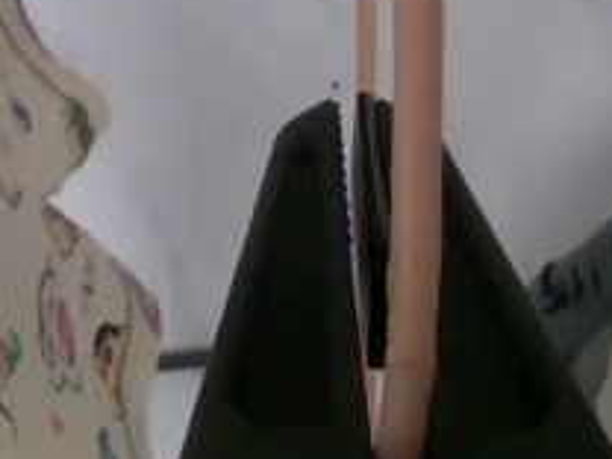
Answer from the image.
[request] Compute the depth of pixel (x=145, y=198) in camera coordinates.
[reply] approximately 109.3 centimeters
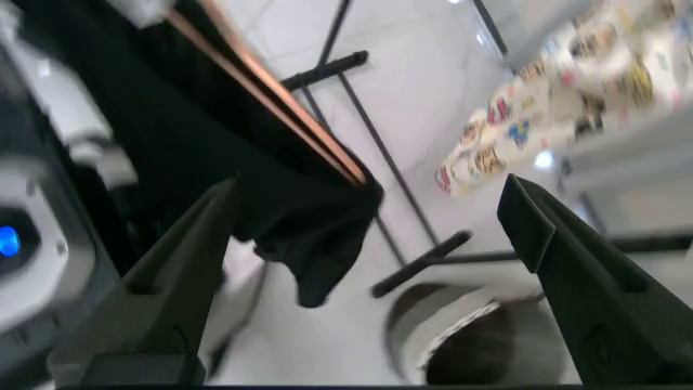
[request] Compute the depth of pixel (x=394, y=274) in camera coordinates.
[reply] approximately 109.6 centimeters
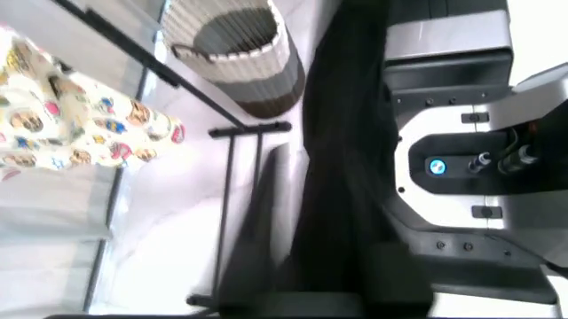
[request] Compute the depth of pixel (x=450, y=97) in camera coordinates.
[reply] approximately 35.6 centimeters
